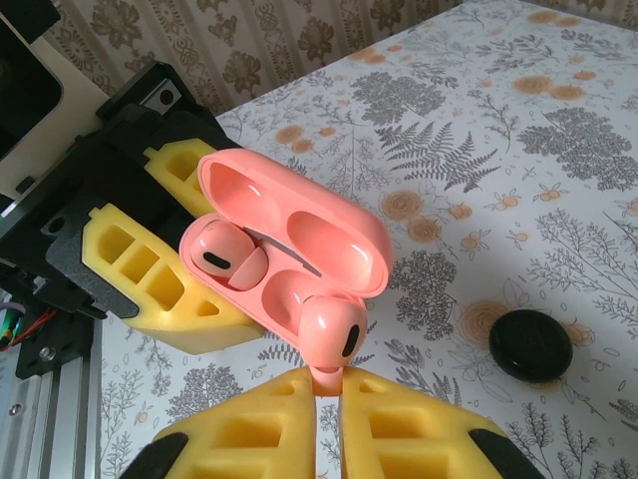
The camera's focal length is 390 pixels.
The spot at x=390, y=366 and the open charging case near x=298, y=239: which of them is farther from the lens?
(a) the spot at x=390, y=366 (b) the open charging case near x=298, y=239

(a)

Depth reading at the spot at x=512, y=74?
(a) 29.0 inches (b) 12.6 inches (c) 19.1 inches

(c)

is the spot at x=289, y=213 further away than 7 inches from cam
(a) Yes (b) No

(b)

